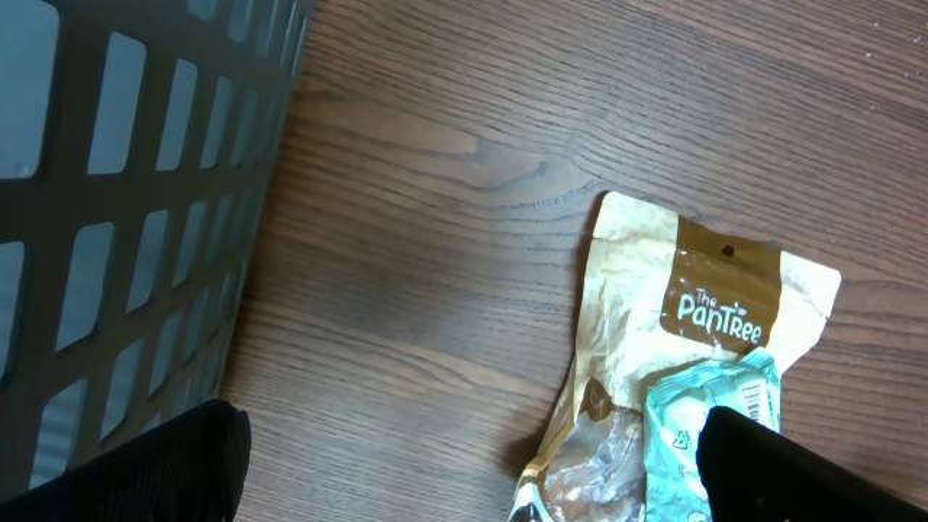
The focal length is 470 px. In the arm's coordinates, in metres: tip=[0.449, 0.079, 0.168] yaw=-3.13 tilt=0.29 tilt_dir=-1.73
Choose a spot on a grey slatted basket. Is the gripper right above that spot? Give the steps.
Grey slatted basket: at (147, 81)
Going straight down, the gripper lands at: (449, 269)
Gap right in the picture ≈ -0.066 m
Gap up in the picture ≈ 0.071 m
Picture right, in the arm's axes = (cos(yaw), sin(yaw)) = (cos(-3.13), sin(-3.13)) = (-1.000, -0.012)
Picture up, in the arm's axes = (-sin(yaw), cos(yaw)) = (0.012, -1.000)
Move = gap right * picture right + gap up * picture up = -0.066 * (-1.000, -0.012) + 0.071 * (0.012, -1.000) = (0.067, -0.070) m
New position = tip + move = (0.449, 0.079) + (0.067, -0.070) = (0.516, 0.009) m
Distance to move = sqrt(0.067^2 + (-0.070)^2) = 0.097 m
Lined up (within 0.02 m)? 0.097 >= 0.02, so no
